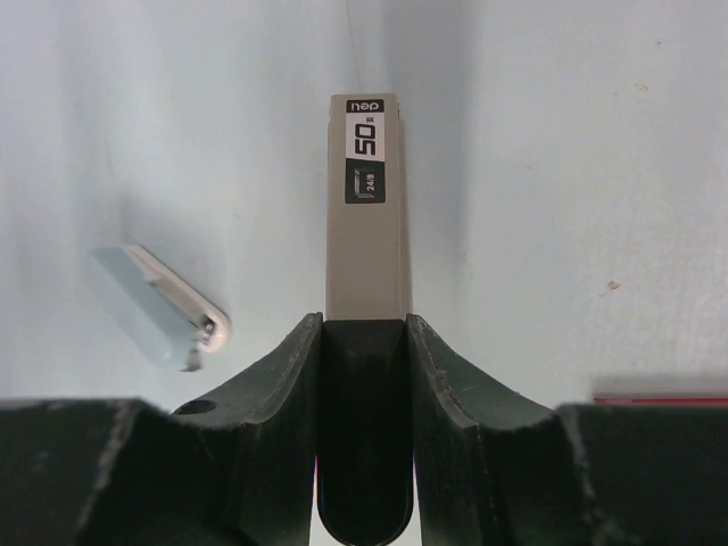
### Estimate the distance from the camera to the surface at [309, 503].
117 mm from the camera.

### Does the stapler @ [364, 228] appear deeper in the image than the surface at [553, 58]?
no

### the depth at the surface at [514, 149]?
The surface at [514, 149] sits about 207 mm away.

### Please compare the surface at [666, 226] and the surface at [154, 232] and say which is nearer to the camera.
Pretty sure it's the surface at [666, 226].

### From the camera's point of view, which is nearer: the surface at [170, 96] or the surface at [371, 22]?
The surface at [371, 22] sits closer.

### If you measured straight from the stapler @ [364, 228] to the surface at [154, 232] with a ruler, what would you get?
Estimated: 235 mm.

